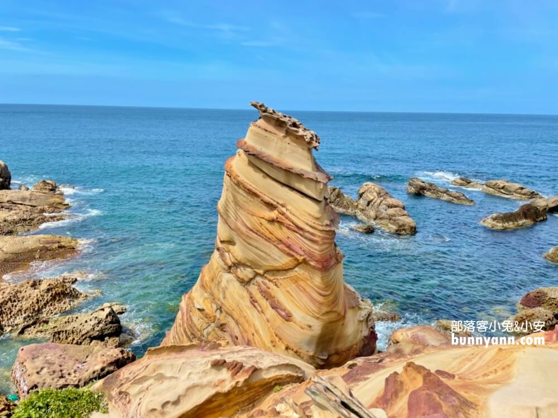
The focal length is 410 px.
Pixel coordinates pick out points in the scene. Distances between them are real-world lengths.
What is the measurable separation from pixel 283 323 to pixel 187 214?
83.7ft

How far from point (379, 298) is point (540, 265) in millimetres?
12378

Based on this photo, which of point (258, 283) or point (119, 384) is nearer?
point (119, 384)

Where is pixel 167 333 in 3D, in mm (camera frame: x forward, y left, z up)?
(15844, 4298, -4769)

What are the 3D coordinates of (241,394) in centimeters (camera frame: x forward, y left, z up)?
(980, 89, -441)

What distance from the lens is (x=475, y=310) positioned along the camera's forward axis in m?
20.8

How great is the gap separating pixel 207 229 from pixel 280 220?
21.0 metres

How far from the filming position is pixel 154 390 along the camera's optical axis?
9758 mm

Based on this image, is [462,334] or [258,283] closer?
[258,283]

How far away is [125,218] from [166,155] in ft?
130

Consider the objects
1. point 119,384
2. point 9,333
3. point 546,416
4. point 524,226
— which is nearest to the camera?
point 546,416

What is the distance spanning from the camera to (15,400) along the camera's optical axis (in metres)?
13.5

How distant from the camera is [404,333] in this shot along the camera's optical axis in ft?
47.7

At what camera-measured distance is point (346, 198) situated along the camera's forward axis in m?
38.8

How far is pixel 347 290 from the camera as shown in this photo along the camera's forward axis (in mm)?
13891

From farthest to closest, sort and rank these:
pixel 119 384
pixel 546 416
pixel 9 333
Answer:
pixel 9 333 → pixel 119 384 → pixel 546 416

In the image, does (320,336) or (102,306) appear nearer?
(320,336)

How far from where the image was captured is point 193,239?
29.4 meters

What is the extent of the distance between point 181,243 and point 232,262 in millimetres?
16574

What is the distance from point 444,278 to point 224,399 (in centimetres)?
1820

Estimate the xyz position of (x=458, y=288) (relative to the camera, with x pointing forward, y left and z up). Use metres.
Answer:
(22.95, -9.98, -4.46)

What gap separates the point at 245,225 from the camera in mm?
12359

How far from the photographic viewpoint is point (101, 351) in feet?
45.4
